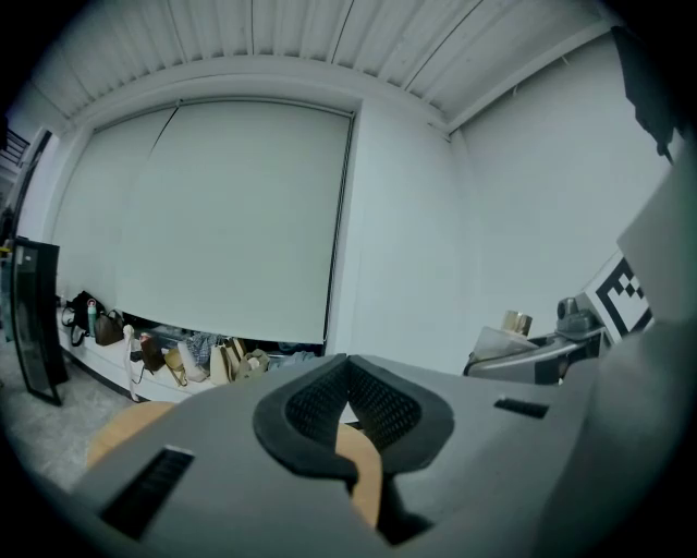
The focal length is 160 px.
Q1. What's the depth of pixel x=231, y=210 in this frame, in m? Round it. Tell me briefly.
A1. Estimated at 0.92 metres.

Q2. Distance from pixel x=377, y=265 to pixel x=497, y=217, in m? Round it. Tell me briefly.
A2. 1.12 metres

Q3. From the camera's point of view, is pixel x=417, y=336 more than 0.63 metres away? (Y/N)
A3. Y.

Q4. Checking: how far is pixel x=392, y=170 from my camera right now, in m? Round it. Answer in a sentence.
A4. I'd say 1.08 metres.

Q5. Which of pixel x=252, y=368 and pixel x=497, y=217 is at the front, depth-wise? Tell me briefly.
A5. Pixel x=252, y=368, I think.

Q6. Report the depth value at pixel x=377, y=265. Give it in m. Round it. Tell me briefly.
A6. Close to 1.00 metres.

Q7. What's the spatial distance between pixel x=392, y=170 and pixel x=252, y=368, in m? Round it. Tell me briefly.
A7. approx 1.59 metres

